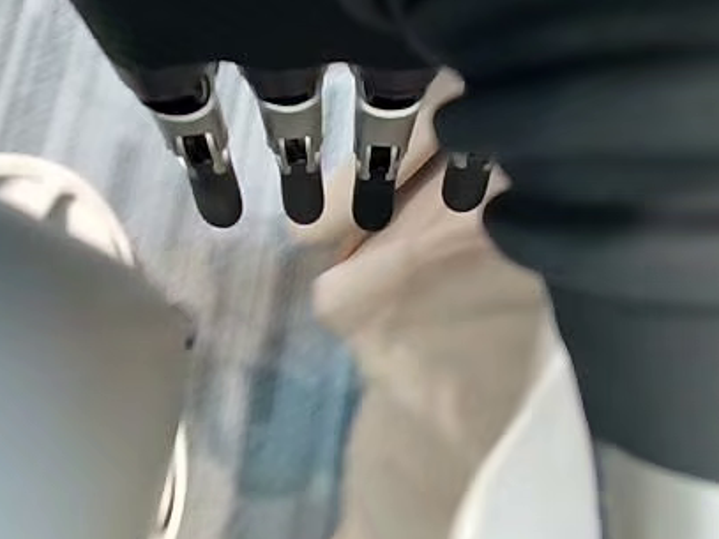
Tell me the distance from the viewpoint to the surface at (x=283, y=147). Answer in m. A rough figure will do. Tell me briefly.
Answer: Relative to the camera, the surface at (x=283, y=147) sits at a depth of 0.16 metres.
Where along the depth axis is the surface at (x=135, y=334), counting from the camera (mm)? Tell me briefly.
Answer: The surface at (x=135, y=334) has a depth from the camera of 137 millimetres.
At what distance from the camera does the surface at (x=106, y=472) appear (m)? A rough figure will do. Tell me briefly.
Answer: In this image, the depth of the surface at (x=106, y=472) is roughly 0.13 metres.
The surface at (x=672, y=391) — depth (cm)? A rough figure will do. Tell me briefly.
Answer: The surface at (x=672, y=391) has a depth from the camera of 7 centimetres.
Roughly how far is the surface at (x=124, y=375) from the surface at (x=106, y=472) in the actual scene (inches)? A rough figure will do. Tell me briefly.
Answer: Going straight from the surface at (x=124, y=375) to the surface at (x=106, y=472) covers 1 inch.
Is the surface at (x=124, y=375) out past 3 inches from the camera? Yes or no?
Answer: Yes.
